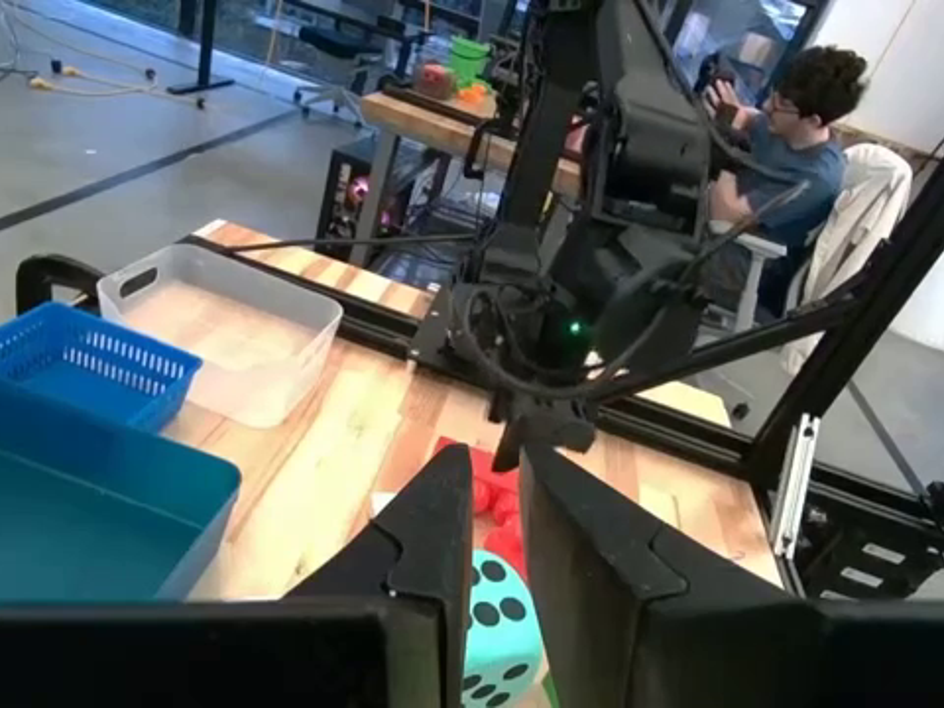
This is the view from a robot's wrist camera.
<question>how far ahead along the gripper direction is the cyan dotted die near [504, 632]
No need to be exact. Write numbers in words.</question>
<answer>Twenty centimetres</answer>
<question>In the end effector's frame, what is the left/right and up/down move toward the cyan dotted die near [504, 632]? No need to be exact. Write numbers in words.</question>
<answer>Right: two centimetres, down: twenty-three centimetres</answer>
